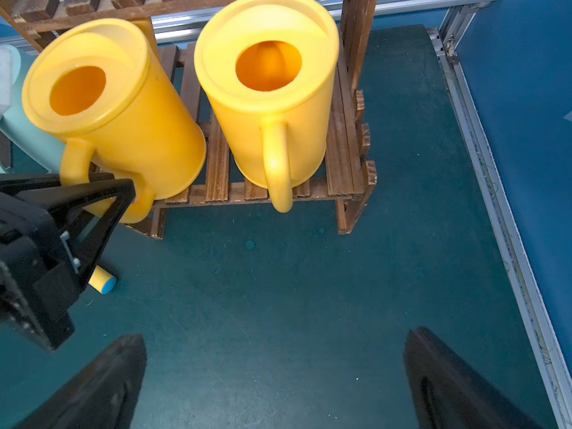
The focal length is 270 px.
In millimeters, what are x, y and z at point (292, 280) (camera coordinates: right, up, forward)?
(7, -86, 385)

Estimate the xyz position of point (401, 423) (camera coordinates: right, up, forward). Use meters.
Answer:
(0.129, -0.222, 0.330)

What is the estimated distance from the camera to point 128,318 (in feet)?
1.24

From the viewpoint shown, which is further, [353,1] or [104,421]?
[353,1]

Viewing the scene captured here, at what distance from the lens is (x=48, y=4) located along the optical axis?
0.637 feet

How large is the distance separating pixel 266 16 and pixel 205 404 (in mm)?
394

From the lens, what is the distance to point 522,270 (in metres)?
0.39

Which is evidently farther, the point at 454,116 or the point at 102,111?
the point at 454,116

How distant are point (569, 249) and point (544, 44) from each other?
24.6cm

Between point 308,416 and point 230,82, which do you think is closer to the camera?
point 230,82

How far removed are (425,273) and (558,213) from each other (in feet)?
0.57

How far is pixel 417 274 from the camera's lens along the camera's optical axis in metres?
0.38

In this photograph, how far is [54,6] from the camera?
19.9cm

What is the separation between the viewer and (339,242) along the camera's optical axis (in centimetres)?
39.9

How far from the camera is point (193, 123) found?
25.7cm

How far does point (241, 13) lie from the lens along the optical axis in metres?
0.17

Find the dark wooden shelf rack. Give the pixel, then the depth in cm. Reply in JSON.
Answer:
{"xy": [352, 159], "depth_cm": 27.0}

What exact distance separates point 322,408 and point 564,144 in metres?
0.42
